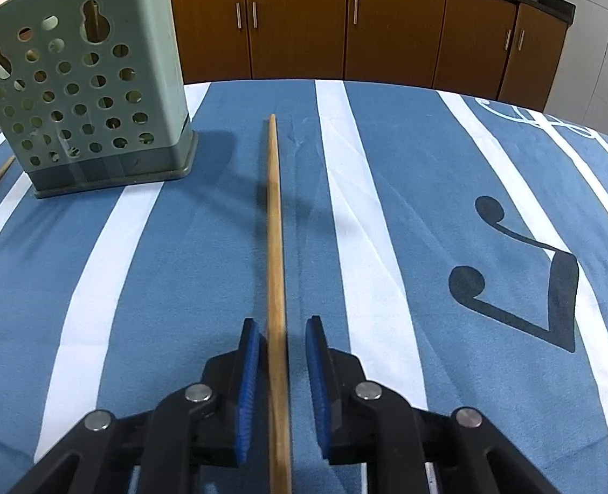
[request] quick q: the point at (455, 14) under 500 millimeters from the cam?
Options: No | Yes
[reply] No
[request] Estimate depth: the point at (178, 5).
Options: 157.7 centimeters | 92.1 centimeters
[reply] 92.1 centimeters
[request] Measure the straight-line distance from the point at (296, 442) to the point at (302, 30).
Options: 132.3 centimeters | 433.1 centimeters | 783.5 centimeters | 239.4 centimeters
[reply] 132.3 centimeters
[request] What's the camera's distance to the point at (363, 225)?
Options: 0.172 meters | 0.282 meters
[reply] 0.172 meters
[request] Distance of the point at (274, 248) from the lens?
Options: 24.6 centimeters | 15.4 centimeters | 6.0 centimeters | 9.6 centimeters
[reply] 15.4 centimeters
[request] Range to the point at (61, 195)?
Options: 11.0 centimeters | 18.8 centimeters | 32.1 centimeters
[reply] 18.8 centimeters
